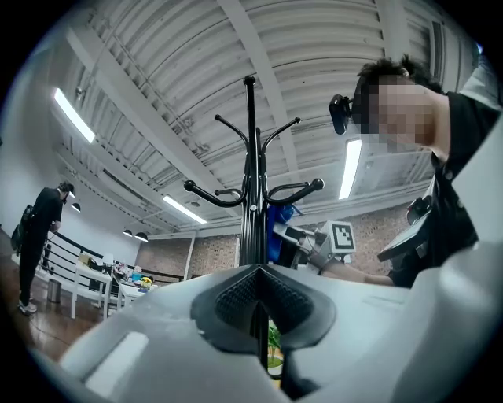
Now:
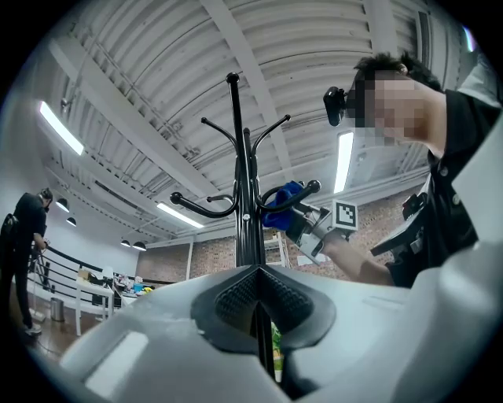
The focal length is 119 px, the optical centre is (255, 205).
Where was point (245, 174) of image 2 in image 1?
[255, 169]
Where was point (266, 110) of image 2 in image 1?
[277, 112]
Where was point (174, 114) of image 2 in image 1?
[186, 110]
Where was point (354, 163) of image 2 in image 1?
[361, 170]
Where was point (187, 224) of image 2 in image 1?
[190, 219]
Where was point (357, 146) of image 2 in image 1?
[365, 154]
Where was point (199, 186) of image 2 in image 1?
[206, 183]
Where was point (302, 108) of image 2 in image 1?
[313, 112]
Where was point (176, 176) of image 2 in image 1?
[184, 171]
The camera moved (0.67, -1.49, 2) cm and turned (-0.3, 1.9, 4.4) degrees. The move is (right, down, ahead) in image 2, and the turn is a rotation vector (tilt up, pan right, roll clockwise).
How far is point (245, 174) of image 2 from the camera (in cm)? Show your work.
In image 1: (255, 169)
Lens distortion: small
With the camera's turn undone = (255, 169) rotated by (0.3, -1.9, -4.4) degrees = (248, 169)
Disparity in y = 169 - 174 = -5 px, too small to triangulate
Estimated depth ~ 21.3 cm
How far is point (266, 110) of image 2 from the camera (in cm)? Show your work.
In image 1: (277, 112)
Lens distortion: too large to triangulate
Estimated depth ~ 115.0 cm
